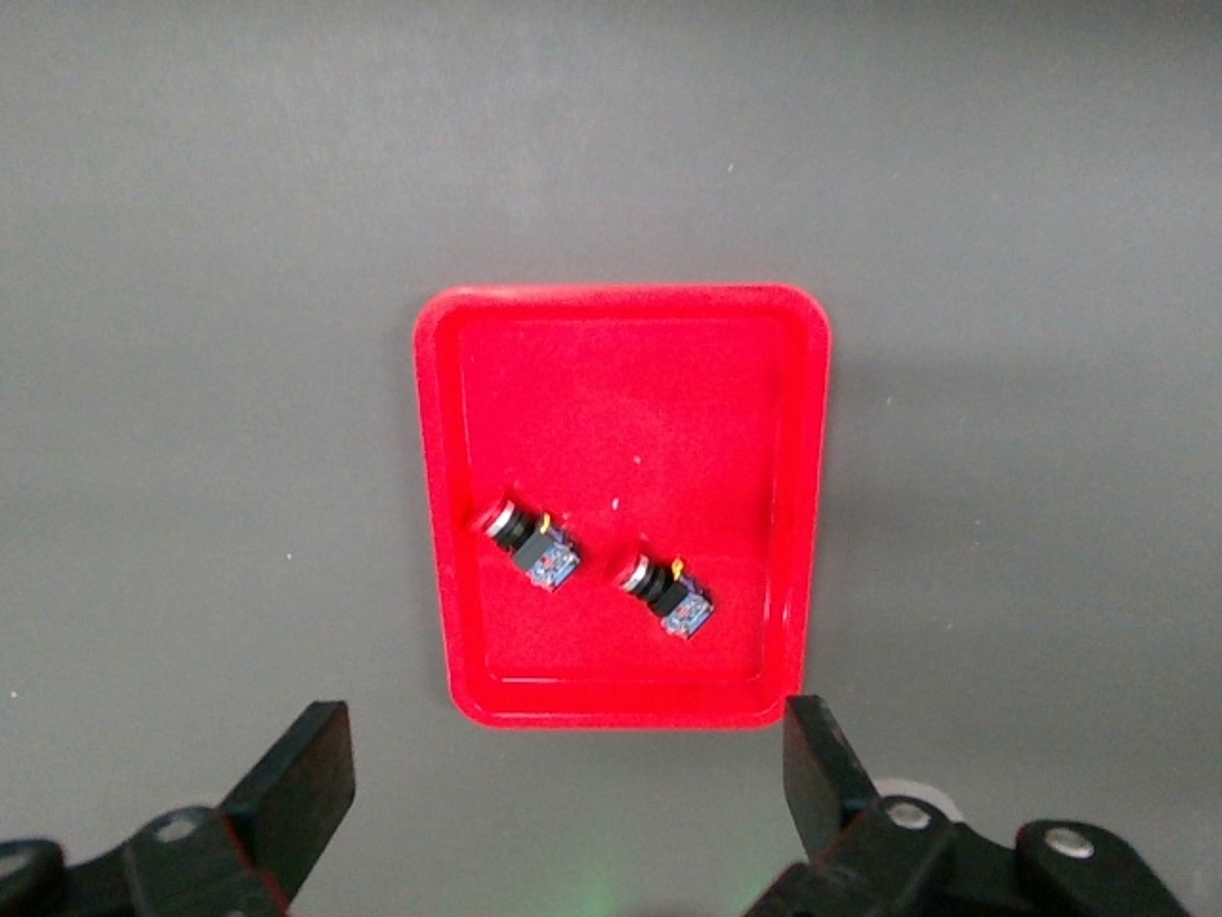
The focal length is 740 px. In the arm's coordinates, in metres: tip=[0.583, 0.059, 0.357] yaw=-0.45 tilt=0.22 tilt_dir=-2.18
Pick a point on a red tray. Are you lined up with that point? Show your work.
Red tray: at (652, 415)
Where the gripper would land: (619, 399)
Offset right in the picture ≈ 0.022 m
Offset up in the picture ≈ -0.011 m
Picture right, in the arm's axes = (cos(yaw), sin(yaw)) = (cos(-0.45), sin(-0.45)) = (0.900, -0.435)
Picture up, in the arm's axes = (-sin(yaw), cos(yaw)) = (0.435, 0.900)
Move = offset right * picture right + offset up * picture up = 0.022 * (0.900, -0.435) + (-0.011) * (0.435, 0.900) = (0.015, -0.019) m
New position = tip + move = (0.583, 0.059) + (0.015, -0.019) = (0.598, 0.040) m
Distance to move = sqrt(0.015^2 + (-0.019)^2) = 0.024 m
Lined up (within 0.02 m)? 0.024 >= 0.02, so no
